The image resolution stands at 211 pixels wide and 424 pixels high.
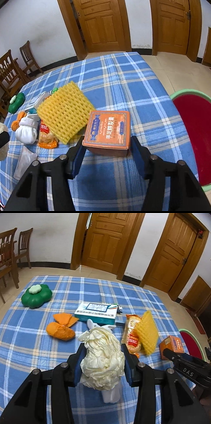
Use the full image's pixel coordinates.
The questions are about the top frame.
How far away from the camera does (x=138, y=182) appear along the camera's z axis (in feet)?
0.301

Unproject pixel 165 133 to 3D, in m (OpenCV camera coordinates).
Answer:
(0.089, 0.040, 0.125)

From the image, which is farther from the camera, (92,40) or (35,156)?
(92,40)

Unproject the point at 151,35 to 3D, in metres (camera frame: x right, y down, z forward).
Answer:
(0.702, -1.133, 1.159)

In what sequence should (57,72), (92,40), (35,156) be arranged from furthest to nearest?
1. (92,40)
2. (57,72)
3. (35,156)

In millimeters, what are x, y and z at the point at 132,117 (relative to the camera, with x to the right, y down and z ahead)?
(44, 19, 154)

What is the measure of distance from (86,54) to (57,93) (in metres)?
1.993

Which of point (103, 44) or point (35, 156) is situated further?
point (103, 44)

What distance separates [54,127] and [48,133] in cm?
2.7

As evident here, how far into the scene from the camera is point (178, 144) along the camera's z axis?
10.8cm

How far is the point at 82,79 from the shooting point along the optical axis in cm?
25.9

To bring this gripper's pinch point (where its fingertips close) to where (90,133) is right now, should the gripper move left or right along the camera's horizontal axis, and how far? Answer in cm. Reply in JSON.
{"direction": "left", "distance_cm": 2.1}

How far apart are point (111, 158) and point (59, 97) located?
0.121 meters

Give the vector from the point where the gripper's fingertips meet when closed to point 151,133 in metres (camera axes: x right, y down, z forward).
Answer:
(0.063, -0.006, 0.004)

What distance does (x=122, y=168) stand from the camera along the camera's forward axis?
0.109m

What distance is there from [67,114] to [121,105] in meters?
0.092

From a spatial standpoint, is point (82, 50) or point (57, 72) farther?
point (82, 50)

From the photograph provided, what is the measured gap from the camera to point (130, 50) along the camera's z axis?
146.1 centimetres

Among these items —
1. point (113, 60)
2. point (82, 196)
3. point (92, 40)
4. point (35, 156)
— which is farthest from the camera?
point (92, 40)

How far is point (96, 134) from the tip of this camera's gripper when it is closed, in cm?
3.2

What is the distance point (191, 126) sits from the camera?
251mm

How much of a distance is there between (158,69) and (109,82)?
124.9 centimetres

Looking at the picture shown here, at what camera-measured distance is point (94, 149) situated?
0.105 m

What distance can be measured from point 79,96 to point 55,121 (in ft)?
0.187

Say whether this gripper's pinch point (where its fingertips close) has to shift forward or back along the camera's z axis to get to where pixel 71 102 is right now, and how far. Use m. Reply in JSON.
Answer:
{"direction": "forward", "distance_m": 0.027}

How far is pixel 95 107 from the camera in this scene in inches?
7.24

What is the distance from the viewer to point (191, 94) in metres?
0.190
